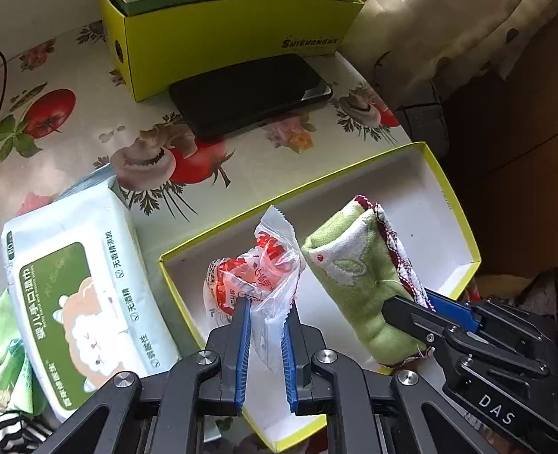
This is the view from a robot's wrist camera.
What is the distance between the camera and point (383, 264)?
about 14.5 centimeters
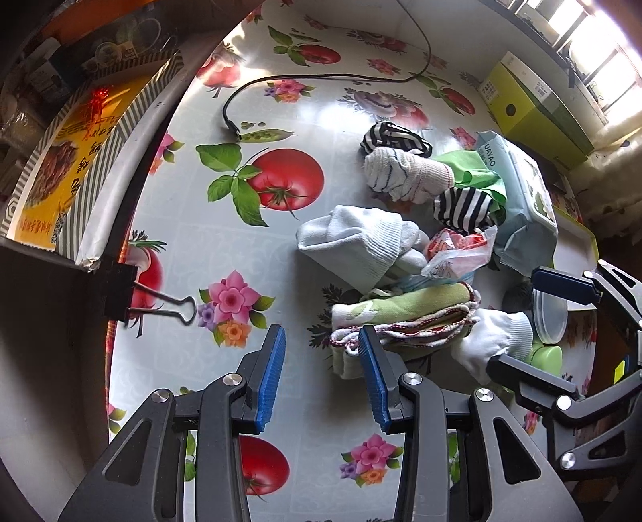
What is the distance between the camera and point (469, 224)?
about 16.4 centimeters
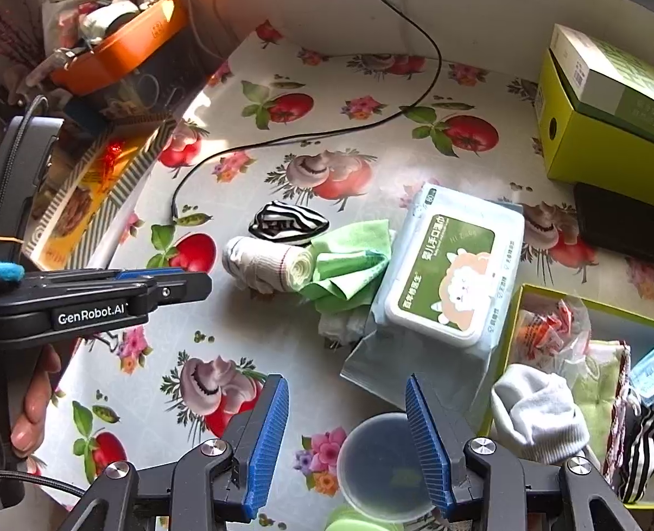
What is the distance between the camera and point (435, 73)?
about 41.4 centimeters
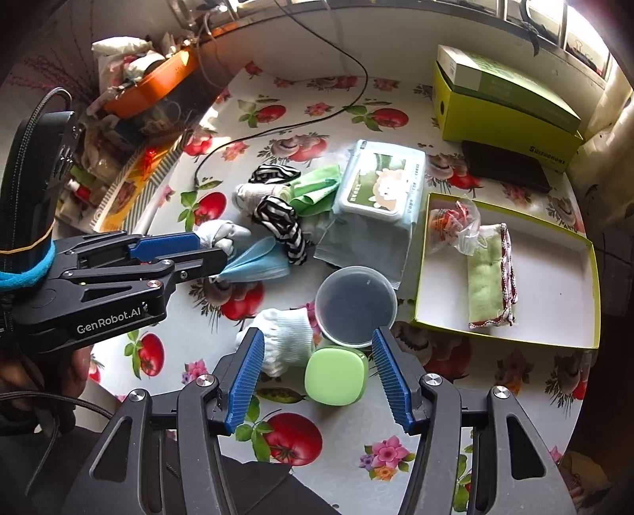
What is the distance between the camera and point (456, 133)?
about 30.0 centimeters
